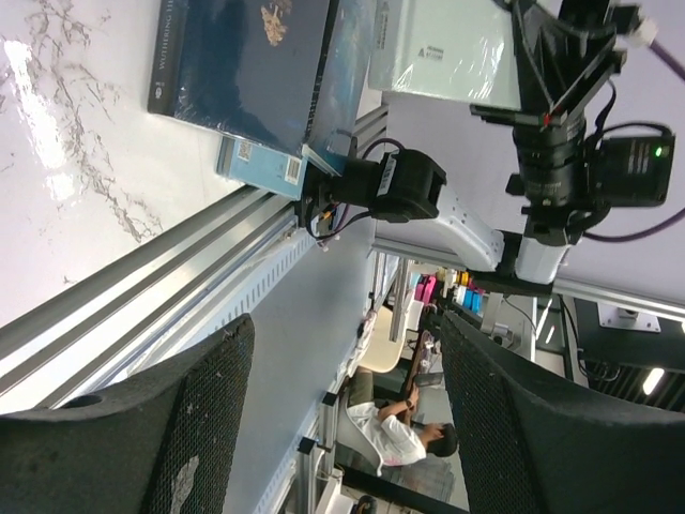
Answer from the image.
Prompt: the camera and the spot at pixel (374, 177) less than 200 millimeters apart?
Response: no

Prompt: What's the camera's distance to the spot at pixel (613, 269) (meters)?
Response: 0.812 meters

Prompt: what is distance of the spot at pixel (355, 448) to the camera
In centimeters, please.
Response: 319.7 centimeters

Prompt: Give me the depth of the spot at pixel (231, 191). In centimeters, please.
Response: 36.7 centimeters

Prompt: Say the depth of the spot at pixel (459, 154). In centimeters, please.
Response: 80.8 centimeters

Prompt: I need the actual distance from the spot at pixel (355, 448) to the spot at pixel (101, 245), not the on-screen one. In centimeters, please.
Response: 329.3 centimeters

